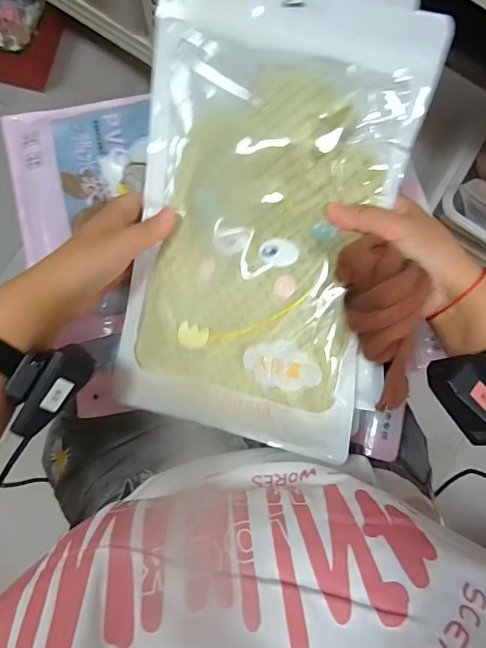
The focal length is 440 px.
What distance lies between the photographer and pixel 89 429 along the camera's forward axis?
487 mm

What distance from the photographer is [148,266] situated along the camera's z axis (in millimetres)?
372

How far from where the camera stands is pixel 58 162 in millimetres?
423

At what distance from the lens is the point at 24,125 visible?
430 millimetres

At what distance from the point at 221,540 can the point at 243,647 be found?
0.148 ft

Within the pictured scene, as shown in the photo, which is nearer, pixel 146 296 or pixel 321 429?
pixel 321 429

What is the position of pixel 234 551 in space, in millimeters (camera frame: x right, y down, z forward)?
(-4, 107, 208)

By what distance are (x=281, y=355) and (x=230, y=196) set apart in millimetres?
130

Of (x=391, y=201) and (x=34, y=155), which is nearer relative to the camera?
(x=391, y=201)

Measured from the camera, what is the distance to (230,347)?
1.158ft

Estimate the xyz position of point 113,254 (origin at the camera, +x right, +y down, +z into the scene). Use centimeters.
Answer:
(-10.4, -5.6, 34.8)

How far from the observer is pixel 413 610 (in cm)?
17.6

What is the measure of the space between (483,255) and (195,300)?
25.90 inches

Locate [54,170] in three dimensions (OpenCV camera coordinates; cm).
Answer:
(-18.5, -15.1, 42.3)

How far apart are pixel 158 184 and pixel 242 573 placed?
0.28 metres

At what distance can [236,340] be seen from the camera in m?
0.35

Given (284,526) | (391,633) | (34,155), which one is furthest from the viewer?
(34,155)

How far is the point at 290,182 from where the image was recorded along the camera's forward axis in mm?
336

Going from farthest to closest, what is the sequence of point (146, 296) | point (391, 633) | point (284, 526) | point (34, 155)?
point (34, 155), point (146, 296), point (284, 526), point (391, 633)

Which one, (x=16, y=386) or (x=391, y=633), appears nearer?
(x=391, y=633)

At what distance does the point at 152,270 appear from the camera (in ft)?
1.22

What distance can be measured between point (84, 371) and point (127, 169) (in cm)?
21.7

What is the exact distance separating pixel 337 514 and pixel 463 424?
0.486 ft
